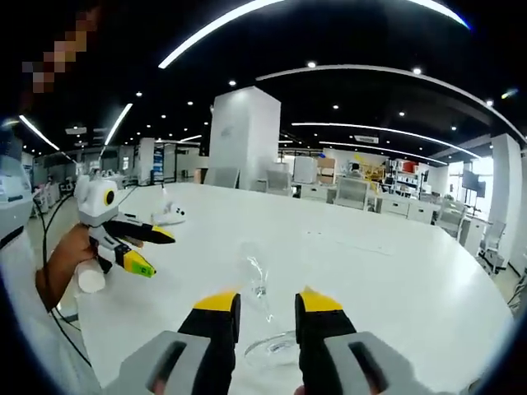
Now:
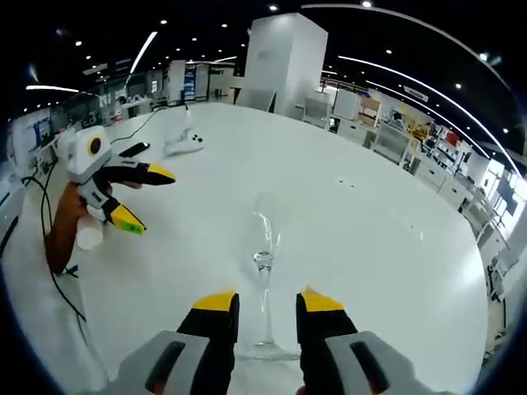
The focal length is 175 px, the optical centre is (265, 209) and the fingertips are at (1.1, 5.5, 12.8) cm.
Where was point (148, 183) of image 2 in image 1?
[151, 241]
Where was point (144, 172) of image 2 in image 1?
[148, 230]
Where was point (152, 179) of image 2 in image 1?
[155, 238]
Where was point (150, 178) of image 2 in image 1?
[153, 237]
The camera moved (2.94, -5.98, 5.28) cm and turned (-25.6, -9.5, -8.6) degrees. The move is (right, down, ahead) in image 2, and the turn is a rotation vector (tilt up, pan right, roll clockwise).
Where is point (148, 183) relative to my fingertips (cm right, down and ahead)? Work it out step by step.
Same point in image 1: (151, 241)
Lens distortion: large, but it has little effect on this depth
Corrected for the turn = (151, 241) rotated by (25.6, 9.5, 8.6) degrees = (188, 147)
Disparity in x = 188 − 148 = 40 px
Pixels from centre = 188 − 265 = -77 px
Depth = (focal length × move right − pixels from centre × move ahead) / disparity = (175 × 2.94 − (-77) × 5.28) / 40 = (514.5 − (-406.56)) / 40 = 921.06 / 40 = 23.0 cm
Right of the camera ≈ -18.6 cm
Down from the camera ≈ -4.0 cm
Offset = (right, down, depth) − fingertips = (-18.6, -4.0, 23.0) − (1.1, 5.5, 12.8) = (-19.7, -9.5, 10.2) cm
Between the fingers? no
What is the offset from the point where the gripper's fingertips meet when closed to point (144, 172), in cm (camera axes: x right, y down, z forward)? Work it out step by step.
Same point in image 1: (148, 230)
Lens distortion: too large to triangulate
Depth ≈ 21.8 cm
Right of the camera ≈ -18.7 cm
Down from the camera ≈ -5.7 cm
Offset = (right, down, depth) − fingertips = (-18.7, -5.7, 21.8) − (1.1, 5.5, 12.8) = (-19.8, -11.2, 9.0) cm
Between the fingers? no
